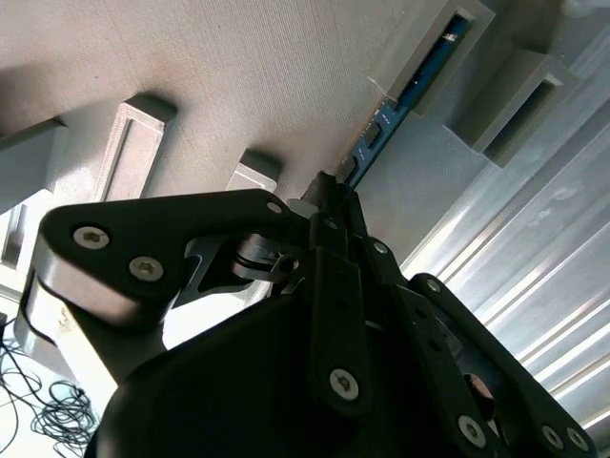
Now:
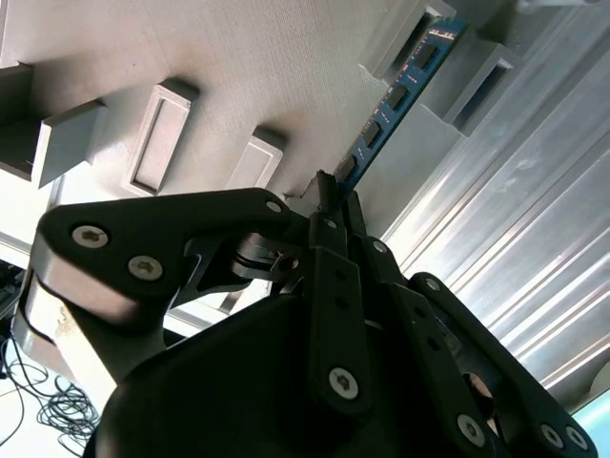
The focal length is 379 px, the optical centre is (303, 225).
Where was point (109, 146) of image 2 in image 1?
[71, 172]
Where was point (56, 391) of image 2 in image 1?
[50, 400]
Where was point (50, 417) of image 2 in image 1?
[45, 426]
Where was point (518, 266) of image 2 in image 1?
[547, 306]
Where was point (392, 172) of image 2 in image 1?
[406, 203]
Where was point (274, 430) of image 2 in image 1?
on the gripper
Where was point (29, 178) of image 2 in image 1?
out of view
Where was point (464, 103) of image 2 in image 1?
[500, 127]
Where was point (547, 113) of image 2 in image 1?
[592, 134]
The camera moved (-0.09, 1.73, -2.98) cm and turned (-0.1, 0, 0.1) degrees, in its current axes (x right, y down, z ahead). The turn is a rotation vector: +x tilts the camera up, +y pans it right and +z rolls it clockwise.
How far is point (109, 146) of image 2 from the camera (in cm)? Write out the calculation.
Same point in image 1: (71, 172)
Lens distortion: small
Without the rotation = (71, 172) rotated by (0.1, 0, -0.1) degrees = (71, 172)
Parallax in x = 71 - 109 = -38 px
Pixels from centre = 71 - 303 = -232 px
Depth = (focal length × move right - pixels from centre × move ahead) / parallax = (379 × (-0.09) - (-232) × (-2.98)) / (-38) = (-34.11 - 691.36) / (-38) = -725.47 / (-38) = 19.1 cm
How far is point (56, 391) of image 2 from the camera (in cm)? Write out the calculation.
Same point in image 1: (50, 400)
Lens distortion: small
Without the rotation = (50, 400) rotated by (0.1, 0, -0.1) degrees = (51, 400)
Parallax in y = 400 - 391 = 9 px, too small to triangulate
Depth by eye ≈ 147.9 cm
